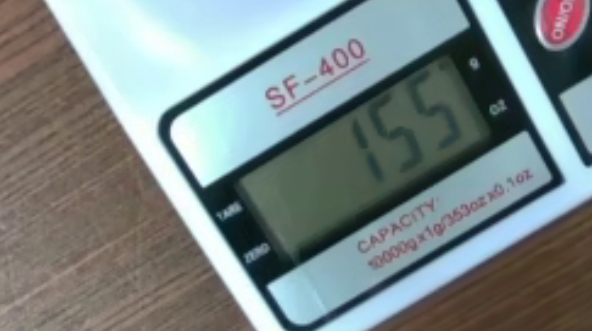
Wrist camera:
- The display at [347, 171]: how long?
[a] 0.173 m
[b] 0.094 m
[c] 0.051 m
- [c] 0.051 m
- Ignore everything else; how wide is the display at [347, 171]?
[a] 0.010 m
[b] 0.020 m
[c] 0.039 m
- [b] 0.020 m
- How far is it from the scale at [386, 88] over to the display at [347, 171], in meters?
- 0.019 m
